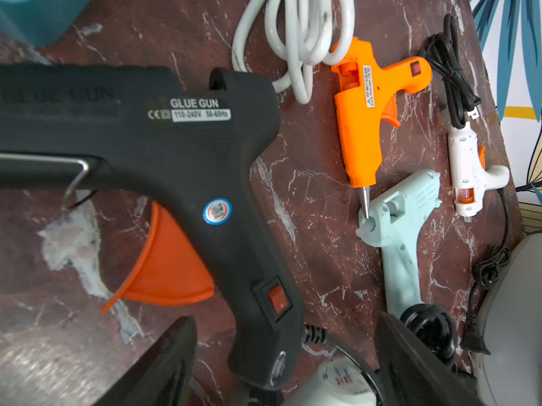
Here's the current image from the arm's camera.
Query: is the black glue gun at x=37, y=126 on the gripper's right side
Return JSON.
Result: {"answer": false}
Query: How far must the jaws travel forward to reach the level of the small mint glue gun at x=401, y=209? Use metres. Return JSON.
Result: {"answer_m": 0.115}
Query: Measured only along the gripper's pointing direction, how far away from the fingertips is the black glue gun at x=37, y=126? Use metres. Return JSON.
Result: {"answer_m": 0.016}
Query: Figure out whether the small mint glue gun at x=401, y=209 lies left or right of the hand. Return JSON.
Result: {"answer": "right"}
